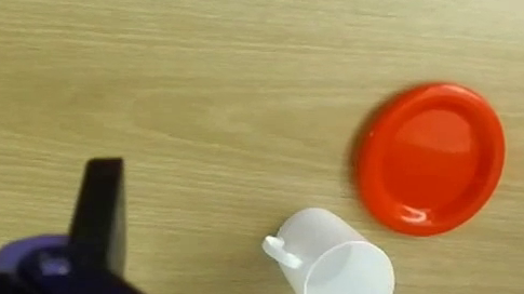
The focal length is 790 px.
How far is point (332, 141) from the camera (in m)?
0.660
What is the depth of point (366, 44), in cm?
64.8
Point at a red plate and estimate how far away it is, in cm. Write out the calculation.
Position in the image: (430, 157)
Edges: (430, 84), (430, 235)
Apparent span = 235 - 84 = 151 px
Physical span ~ 13.2 cm
Distance = focal length * physical span / apparent span = 790 * 13.2 / 151 = 69.1 cm
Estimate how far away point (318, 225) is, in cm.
63.5
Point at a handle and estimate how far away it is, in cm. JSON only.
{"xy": [271, 243], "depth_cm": 62.2}
